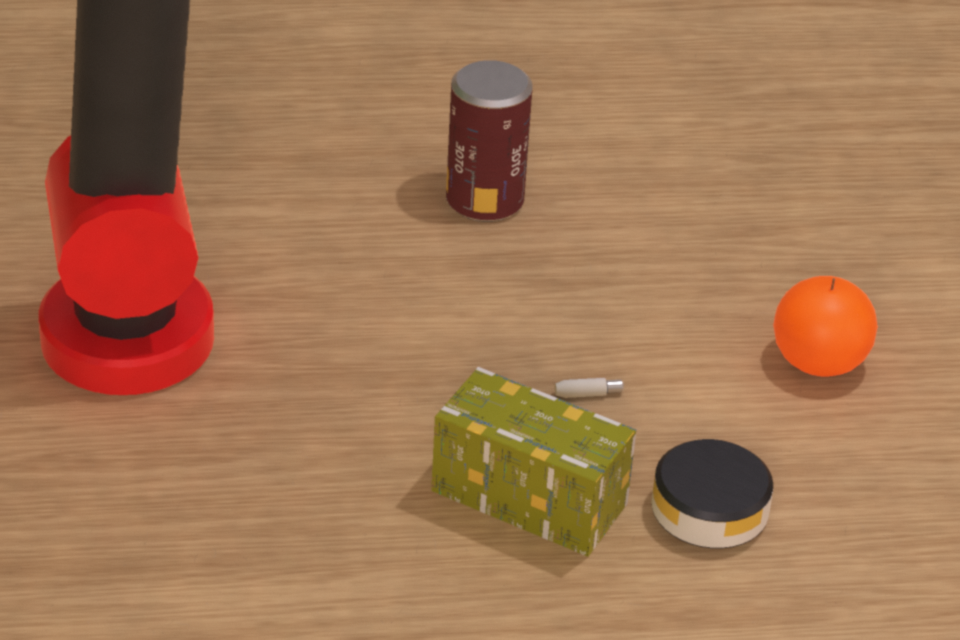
Input: Looking at this photo, what's the depth of the spot at <63, 37>? Answer in a sentence.
Output: Its depth is about 2.13 m.
Input: distance camera the box at pixel <532, 460>
Answer in a sentence.
Output: I'd say 1.62 m.
Input: What's the camera's distance to the plug at pixel <588, 387>? Answer in a sentence.
Output: The plug at pixel <588, 387> sits about 1.78 m away.
Input: Tell me which of the spot at <178, 222> and the spot at <205, 118> sits nearer to the lens. Answer in a sentence.
Output: The nearer one is the spot at <178, 222>.
Input: Is the spot at <351, 53> more in the foreground than the can at pixel <712, 493>? (yes/no)
Output: No.
Input: Please tell me the depth of the spot at <556, 226> as seen from the camera. Answer in a sentence.
Output: It's 1.95 m away.
